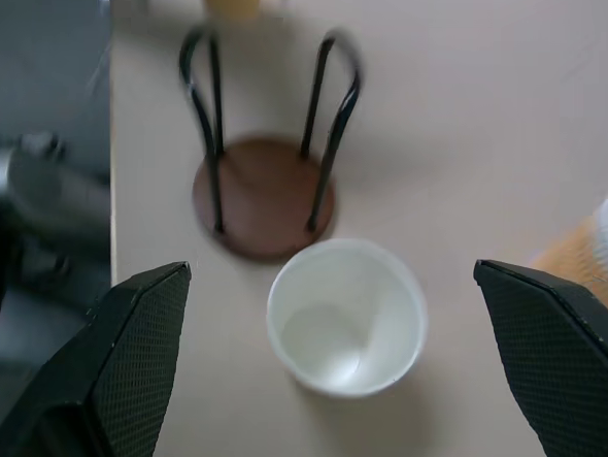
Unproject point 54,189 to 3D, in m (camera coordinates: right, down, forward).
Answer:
(-0.275, -0.043, 0.437)

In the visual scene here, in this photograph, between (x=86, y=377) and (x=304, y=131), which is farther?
(x=304, y=131)

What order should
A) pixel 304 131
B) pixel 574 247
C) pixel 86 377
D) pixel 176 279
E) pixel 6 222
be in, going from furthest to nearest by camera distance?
pixel 6 222
pixel 304 131
pixel 574 247
pixel 176 279
pixel 86 377

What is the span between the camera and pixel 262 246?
0.276m

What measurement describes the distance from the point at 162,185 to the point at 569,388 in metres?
0.275

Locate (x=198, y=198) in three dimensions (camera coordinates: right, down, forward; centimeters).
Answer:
(-7.5, -2.1, 28.9)

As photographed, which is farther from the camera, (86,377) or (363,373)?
(363,373)

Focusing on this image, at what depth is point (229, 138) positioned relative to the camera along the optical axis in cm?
31.7

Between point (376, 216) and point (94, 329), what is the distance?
10.04 inches

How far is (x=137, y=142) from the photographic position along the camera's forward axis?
0.307 meters

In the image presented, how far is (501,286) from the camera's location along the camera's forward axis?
92 mm

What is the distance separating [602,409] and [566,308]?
0.016 metres

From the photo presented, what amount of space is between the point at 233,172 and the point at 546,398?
254 mm

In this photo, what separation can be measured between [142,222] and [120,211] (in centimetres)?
1.8

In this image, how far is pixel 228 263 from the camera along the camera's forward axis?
0.897 feet

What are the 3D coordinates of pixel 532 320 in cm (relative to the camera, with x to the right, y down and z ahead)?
(4.4, 1.8, 8.0)

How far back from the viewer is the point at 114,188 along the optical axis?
0.947ft

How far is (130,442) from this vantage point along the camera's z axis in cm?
6.4

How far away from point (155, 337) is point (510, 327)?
0.074m

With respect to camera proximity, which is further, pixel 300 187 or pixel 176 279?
pixel 300 187

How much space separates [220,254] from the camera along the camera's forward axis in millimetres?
276

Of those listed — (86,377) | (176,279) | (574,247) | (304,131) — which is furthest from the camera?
(304,131)

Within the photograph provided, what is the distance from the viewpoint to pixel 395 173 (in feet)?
1.057
